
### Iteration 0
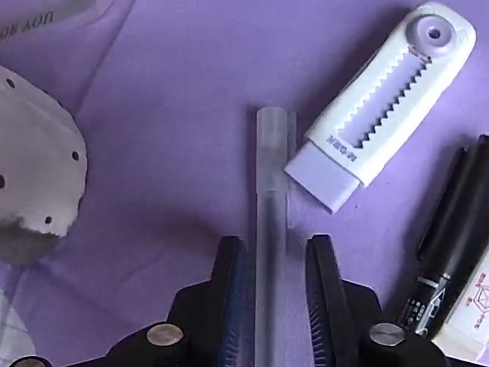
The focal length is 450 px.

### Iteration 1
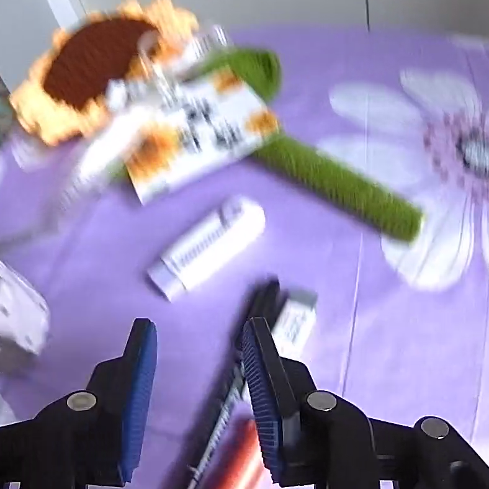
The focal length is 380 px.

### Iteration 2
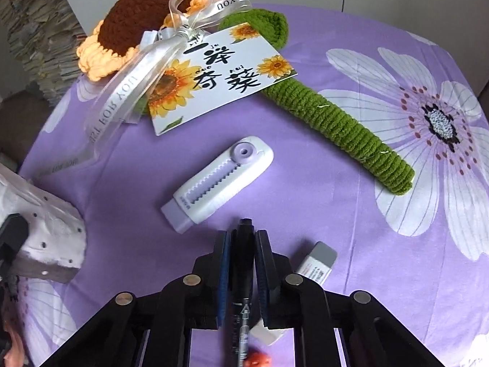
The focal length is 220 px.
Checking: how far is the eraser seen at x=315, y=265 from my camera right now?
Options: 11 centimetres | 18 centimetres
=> 11 centimetres
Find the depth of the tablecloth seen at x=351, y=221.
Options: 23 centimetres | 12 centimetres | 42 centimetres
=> 12 centimetres
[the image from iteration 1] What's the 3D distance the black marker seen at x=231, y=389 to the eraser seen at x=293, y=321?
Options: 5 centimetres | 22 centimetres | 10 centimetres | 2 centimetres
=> 5 centimetres
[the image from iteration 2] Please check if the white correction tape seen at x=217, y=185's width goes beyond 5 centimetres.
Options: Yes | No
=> No
